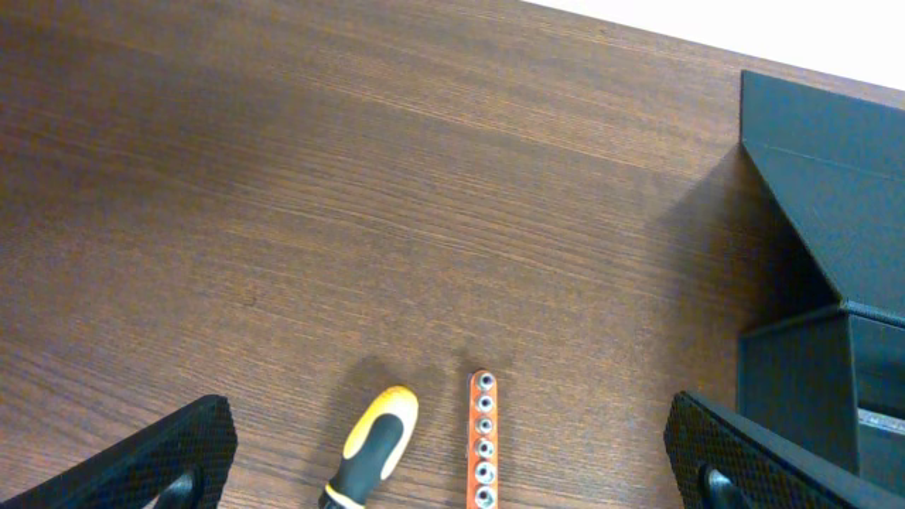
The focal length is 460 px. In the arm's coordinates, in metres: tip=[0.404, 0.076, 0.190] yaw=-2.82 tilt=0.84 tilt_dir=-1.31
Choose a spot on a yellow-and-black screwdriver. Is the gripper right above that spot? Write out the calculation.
Yellow-and-black screwdriver: at (382, 431)
Going straight down, the gripper lands at: (428, 430)
Error right in the image ≈ -0.026 m
Error up in the image ≈ -0.002 m
Image right, in the arm's axes = (cos(yaw), sin(yaw)) = (cos(-2.82), sin(-2.82)) = (-0.949, -0.316)
Image up, in the arm's axes = (-sin(yaw), cos(yaw)) = (0.316, -0.949)
Move = error right * image right + error up * image up = -0.026 * (-0.949, -0.316) + (-0.002) * (0.316, -0.949) = (0.024, 0.010) m
Target = tip + move = (0.404, 0.076) + (0.024, 0.010) = (0.428, 0.086) m
Length of the move = sqrt(0.024^2 + 0.010^2) = 0.026 m
Lined up (within 0.02 m)? 0.026 >= 0.02, so no
